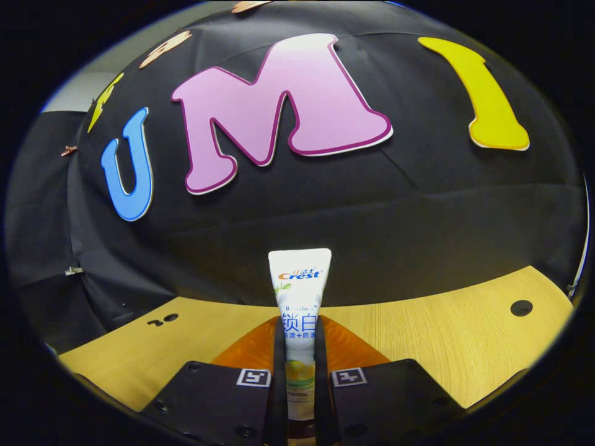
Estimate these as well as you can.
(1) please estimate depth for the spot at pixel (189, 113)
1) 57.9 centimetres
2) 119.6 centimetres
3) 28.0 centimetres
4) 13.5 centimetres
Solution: 3
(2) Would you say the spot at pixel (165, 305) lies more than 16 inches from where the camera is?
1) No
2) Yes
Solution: 2
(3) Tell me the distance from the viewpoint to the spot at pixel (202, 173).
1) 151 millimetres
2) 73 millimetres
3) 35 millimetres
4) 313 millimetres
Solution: 4
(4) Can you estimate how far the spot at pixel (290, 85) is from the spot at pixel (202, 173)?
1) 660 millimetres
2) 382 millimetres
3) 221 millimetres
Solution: 3
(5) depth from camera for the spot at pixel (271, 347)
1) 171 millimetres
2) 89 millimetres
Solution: 2
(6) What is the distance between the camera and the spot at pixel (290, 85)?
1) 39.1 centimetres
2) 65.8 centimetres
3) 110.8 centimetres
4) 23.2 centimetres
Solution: 4
